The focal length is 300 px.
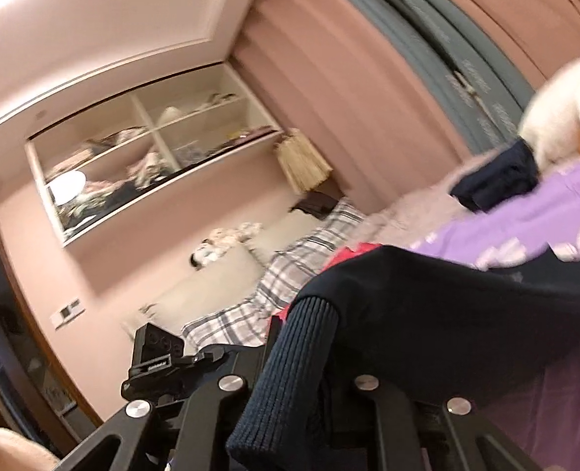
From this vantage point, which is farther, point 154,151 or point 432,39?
point 154,151

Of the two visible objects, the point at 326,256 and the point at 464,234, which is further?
the point at 326,256

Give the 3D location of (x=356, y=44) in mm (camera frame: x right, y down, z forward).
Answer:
(369, -1100, 1458)

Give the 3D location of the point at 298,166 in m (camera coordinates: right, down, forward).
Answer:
(0.062, -0.491, 2.127)

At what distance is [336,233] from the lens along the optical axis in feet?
5.460

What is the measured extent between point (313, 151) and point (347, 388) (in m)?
2.007

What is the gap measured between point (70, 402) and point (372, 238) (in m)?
2.199

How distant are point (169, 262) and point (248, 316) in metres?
0.787

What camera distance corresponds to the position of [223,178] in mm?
2120

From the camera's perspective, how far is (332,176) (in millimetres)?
2192

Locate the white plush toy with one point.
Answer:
(578, 105)

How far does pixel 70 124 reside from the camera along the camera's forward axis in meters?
1.556

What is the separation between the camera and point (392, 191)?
1886 mm

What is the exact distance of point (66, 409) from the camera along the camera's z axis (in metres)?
1.370

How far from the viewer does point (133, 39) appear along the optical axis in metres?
1.471

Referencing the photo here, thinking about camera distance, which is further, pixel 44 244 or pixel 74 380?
pixel 44 244

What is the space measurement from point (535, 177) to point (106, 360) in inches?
85.83

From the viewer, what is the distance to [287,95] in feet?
6.666
